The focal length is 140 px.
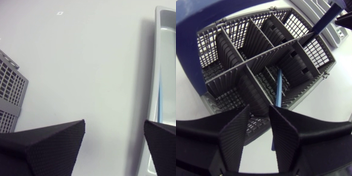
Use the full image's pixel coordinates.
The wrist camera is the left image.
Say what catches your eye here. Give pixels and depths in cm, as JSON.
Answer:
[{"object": "organizer", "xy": [170, 70], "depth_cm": 23.6}]

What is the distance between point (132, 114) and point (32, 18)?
0.41 m

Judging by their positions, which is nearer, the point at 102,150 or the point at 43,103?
the point at 102,150

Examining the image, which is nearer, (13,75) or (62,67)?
(13,75)

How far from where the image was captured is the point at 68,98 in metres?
0.25

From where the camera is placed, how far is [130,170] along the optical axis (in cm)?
18.6

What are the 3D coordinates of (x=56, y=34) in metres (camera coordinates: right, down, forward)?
(-0.086, -0.136, 0.327)

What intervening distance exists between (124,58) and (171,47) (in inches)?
4.58

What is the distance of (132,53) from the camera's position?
26.8 cm

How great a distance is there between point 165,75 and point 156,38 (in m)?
0.08

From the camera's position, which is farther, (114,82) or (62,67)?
(62,67)

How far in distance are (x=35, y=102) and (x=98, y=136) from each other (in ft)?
0.46

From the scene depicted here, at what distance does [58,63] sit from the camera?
0.29 meters

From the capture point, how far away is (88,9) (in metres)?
0.35

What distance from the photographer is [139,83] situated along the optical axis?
0.787 ft

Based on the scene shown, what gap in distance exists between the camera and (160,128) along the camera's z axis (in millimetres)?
77

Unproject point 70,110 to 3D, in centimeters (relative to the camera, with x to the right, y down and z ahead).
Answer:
(-3.3, 4.0, 24.4)

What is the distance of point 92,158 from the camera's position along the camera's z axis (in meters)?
0.20
